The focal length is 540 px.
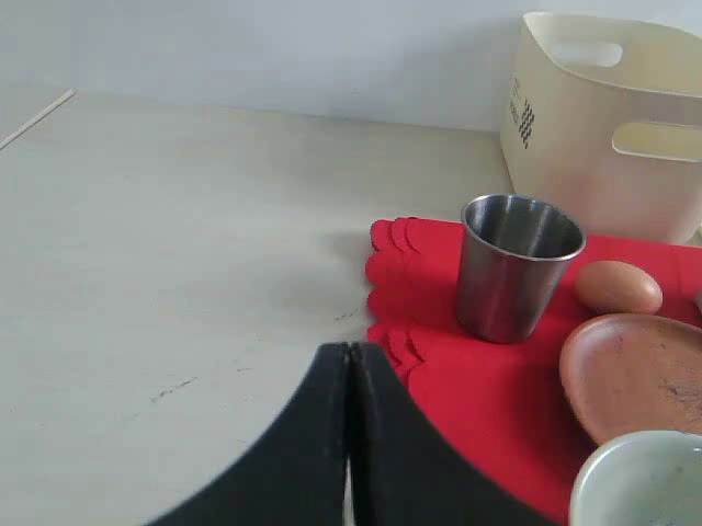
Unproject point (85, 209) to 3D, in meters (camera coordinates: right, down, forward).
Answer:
(-0.229, -0.025, 0.471)

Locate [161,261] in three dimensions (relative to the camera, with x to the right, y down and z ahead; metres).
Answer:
(-0.145, 0.018, 0.419)

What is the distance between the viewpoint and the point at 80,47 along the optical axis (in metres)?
0.648

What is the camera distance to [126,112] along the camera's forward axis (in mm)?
644

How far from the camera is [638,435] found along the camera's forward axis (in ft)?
0.804

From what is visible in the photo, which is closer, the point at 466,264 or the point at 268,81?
the point at 466,264

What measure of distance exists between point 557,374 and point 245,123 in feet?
1.484

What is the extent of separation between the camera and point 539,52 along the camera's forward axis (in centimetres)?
47.8

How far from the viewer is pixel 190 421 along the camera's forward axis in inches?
12.03

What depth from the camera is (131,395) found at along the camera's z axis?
0.317 meters

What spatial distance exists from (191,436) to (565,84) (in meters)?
0.367

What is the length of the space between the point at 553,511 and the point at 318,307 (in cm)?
19.1

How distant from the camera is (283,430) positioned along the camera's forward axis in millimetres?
80

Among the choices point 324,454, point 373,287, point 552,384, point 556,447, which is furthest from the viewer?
point 373,287

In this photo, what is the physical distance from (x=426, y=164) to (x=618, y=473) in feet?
1.299

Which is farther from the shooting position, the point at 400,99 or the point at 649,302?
the point at 400,99

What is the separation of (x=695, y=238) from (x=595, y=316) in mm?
180

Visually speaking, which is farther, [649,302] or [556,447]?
[649,302]

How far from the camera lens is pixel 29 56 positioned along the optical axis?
659mm

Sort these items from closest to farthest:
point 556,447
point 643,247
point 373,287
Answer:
point 556,447 → point 373,287 → point 643,247

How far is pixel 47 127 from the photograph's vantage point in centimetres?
59.7

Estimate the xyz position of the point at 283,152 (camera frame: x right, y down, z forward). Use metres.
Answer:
(-0.072, -0.094, 0.590)

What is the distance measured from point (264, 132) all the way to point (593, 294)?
1.309ft
